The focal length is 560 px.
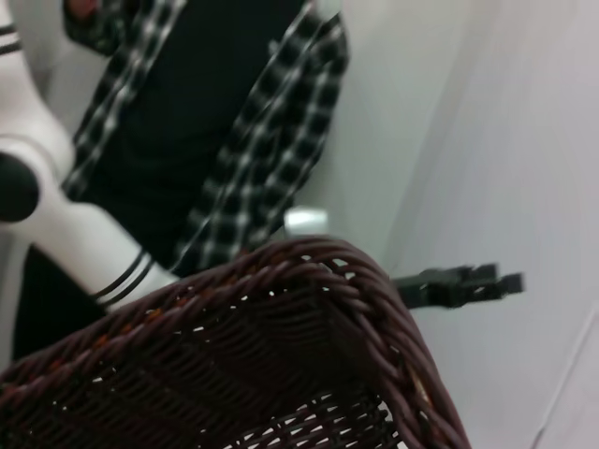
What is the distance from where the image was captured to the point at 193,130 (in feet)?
2.782

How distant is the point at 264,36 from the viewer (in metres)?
0.799

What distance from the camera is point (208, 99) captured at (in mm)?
830

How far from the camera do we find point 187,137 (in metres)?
0.851
